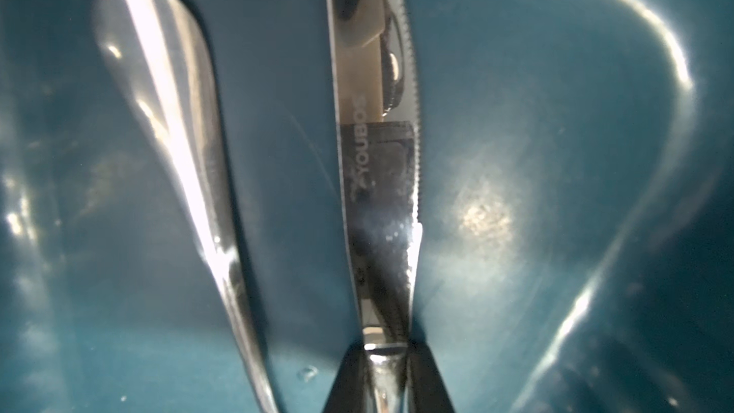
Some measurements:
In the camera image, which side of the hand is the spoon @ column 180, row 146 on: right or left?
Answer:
left
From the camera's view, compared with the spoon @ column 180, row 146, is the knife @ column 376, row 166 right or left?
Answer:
right
